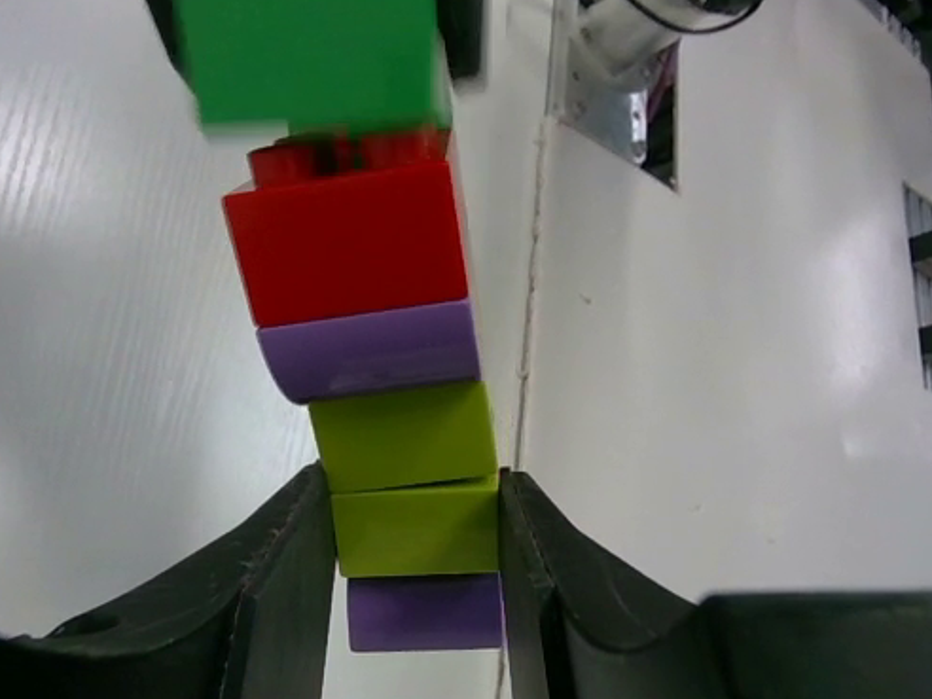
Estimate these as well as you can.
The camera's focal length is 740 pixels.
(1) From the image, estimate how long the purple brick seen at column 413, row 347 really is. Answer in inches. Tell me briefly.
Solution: That's around 1.2 inches.
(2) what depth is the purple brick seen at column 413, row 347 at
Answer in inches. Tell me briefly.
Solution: Around 4.4 inches.
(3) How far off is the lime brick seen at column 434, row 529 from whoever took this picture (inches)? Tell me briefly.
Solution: I'd say 5.4 inches.
